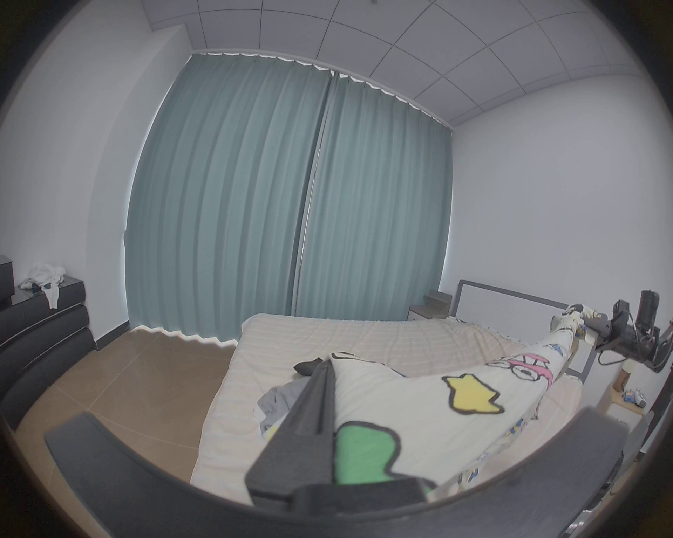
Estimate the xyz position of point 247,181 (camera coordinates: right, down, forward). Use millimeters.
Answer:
(-715, -707, 1297)

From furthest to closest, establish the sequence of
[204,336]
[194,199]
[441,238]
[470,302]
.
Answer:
1. [441,238]
2. [470,302]
3. [204,336]
4. [194,199]

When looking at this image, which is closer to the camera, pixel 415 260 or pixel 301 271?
pixel 301 271

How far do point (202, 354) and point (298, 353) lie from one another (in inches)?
39.92

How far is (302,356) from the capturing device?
32.37 inches

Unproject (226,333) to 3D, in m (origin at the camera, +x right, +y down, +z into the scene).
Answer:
(-0.980, 0.585, 1.430)

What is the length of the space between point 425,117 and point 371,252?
6.279ft

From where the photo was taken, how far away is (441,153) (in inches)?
72.43

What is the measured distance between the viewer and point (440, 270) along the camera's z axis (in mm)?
2021

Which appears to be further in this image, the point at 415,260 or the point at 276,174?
the point at 415,260

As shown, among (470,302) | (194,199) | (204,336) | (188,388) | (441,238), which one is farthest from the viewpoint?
(441,238)

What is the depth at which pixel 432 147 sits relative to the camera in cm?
178.6

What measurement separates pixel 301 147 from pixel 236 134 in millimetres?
578

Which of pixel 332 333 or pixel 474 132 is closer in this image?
pixel 332 333

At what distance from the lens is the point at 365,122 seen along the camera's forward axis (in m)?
1.512

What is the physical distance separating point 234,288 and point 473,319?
225.5 centimetres

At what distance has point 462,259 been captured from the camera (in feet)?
5.775

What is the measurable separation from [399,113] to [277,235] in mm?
1940

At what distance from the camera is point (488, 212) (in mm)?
1470

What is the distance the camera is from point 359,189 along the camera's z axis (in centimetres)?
158.2

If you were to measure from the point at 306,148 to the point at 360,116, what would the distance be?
709 mm

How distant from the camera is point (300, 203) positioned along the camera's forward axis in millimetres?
1448

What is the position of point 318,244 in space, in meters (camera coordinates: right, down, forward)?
(-0.146, -0.209, 1.536)
